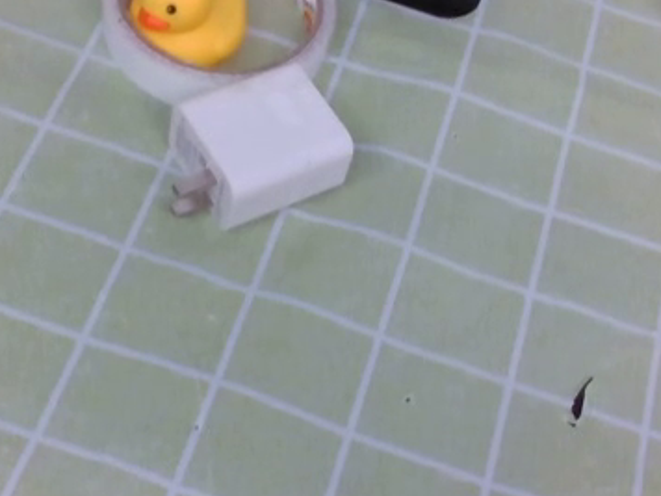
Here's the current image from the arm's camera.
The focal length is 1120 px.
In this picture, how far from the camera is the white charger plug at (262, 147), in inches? 15.8 inches
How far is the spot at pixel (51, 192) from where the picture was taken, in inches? 16.0 inches
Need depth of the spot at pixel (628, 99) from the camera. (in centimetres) 48.9 centimetres
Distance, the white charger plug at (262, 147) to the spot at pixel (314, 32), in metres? 0.073 metres
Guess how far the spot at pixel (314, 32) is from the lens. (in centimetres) 45.2 centimetres
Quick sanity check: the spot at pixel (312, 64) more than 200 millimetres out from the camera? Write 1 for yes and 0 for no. 1
